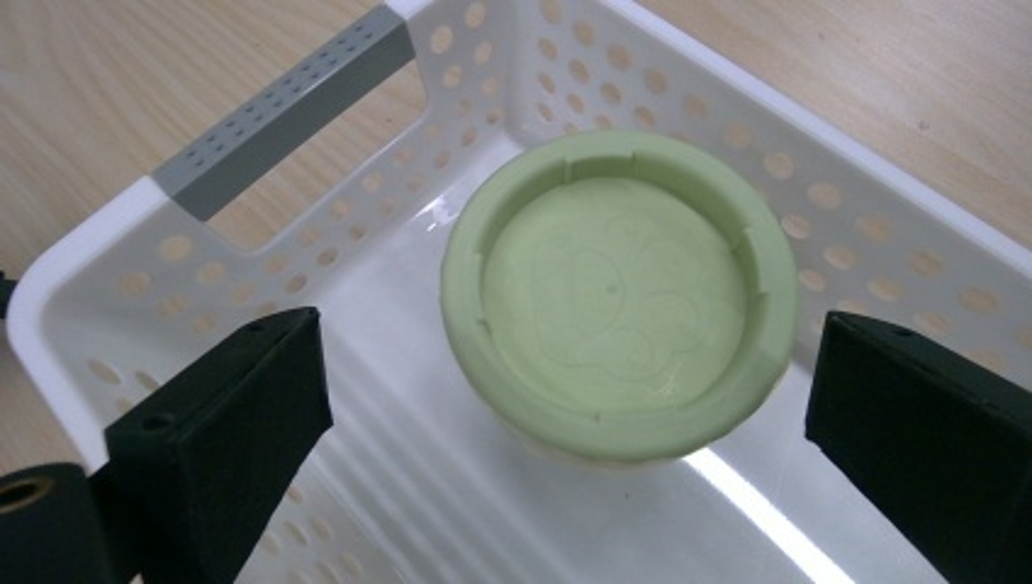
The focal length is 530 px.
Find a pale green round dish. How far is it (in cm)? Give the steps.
Position in the image: (617, 273)
Edge pixels: (441, 296), (794, 296)
Apparent size = 794 − 441 = 353 px
True size ≈ 7.7 cm
Distance = focal length × true size ÷ apparent size = 530 × 7.7 ÷ 353 = 11.6 cm
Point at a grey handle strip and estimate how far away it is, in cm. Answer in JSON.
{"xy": [205, 176], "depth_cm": 13.6}
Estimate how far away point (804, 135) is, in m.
0.129
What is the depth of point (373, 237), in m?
0.200
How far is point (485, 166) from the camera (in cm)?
21.4
